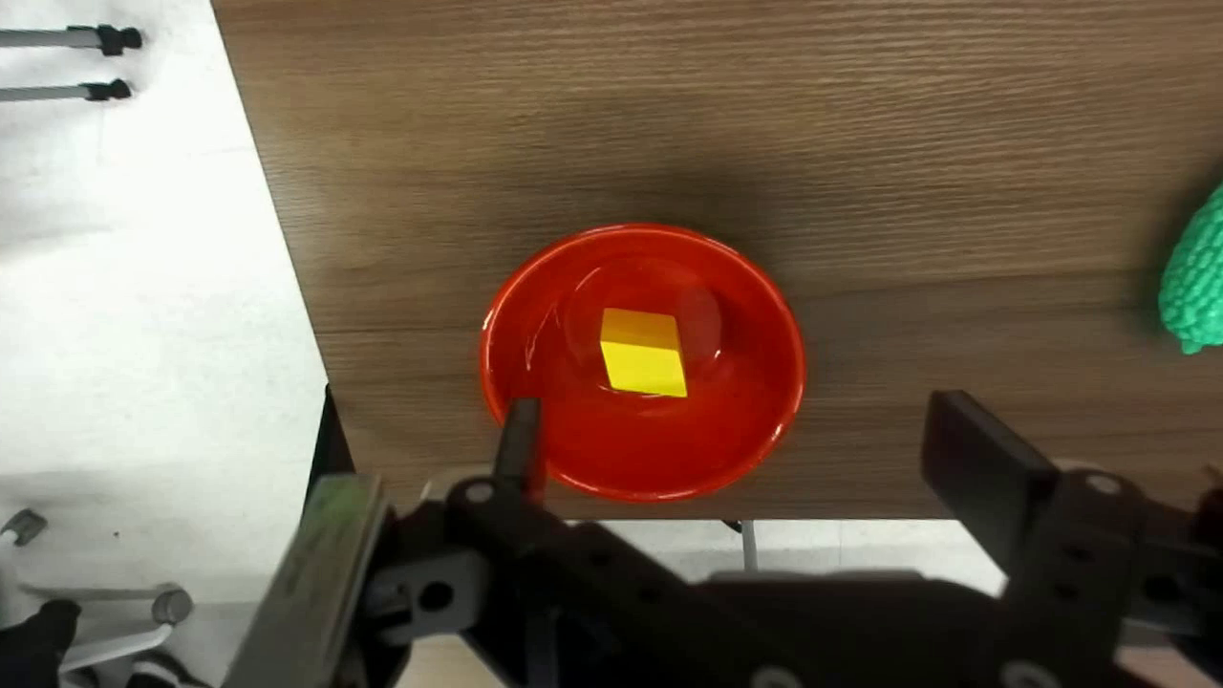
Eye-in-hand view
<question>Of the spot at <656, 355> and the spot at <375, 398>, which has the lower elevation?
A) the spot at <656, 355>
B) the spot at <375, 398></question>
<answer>B) the spot at <375, 398></answer>
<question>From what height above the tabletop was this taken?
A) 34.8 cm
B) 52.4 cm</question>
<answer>A) 34.8 cm</answer>
